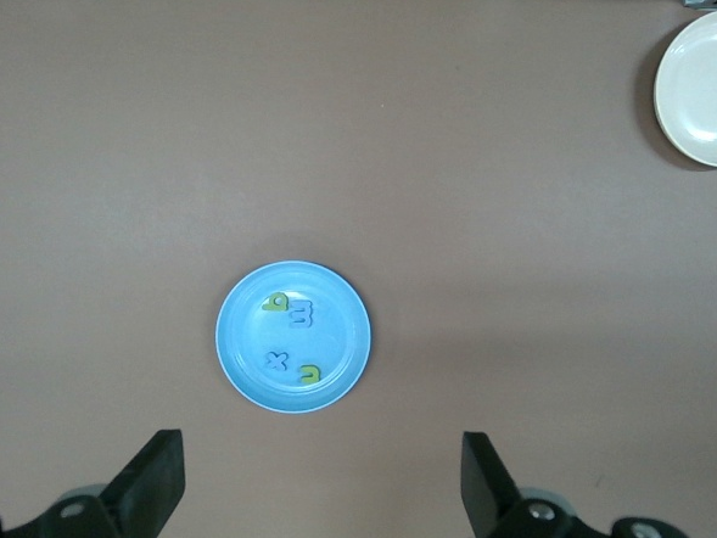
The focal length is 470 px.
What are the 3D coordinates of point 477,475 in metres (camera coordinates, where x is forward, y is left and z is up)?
(0.128, -0.033, -0.057)

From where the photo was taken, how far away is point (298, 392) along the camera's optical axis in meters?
0.625

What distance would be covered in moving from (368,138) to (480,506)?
55.3 cm

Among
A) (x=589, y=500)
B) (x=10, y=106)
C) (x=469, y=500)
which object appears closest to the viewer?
(x=469, y=500)

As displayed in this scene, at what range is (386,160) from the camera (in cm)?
62.7

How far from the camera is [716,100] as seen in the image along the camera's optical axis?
635mm

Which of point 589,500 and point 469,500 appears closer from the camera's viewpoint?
point 469,500

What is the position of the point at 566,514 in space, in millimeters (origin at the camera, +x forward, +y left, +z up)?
(103, -46, -54)

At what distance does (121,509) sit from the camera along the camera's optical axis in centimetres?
11.1

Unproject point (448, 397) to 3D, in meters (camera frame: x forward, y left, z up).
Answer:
(0.643, -0.123, -0.176)

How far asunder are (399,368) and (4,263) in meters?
0.543

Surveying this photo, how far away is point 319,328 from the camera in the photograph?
0.627 metres

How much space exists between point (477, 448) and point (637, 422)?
2.146ft

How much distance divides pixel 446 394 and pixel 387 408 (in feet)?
0.269

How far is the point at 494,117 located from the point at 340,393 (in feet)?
1.372

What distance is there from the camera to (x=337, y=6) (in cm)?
61.7

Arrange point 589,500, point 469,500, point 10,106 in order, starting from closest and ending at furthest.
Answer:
point 469,500
point 10,106
point 589,500

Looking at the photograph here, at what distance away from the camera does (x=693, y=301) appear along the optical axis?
0.654 metres

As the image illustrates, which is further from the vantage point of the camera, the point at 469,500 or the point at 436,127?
the point at 436,127

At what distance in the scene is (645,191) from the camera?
64.5 centimetres

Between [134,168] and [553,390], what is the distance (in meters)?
0.638

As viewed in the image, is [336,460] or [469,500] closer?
[469,500]

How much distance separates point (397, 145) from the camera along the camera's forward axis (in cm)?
62.7
